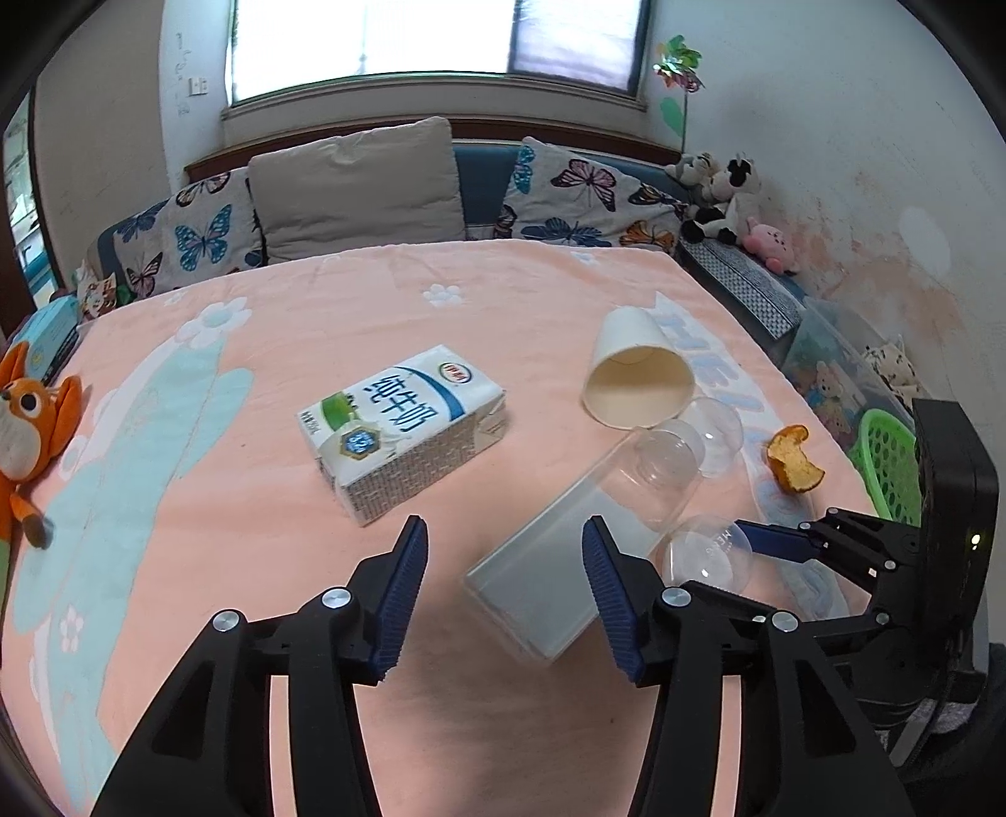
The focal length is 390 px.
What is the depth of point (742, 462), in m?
0.259
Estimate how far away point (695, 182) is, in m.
1.053
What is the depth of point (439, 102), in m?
1.268
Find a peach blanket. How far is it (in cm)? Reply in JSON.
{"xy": [189, 503], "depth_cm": 19.4}
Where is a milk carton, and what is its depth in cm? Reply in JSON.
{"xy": [403, 434], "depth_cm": 19.3}
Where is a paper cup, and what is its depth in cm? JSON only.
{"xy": [639, 378], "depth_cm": 24.1}
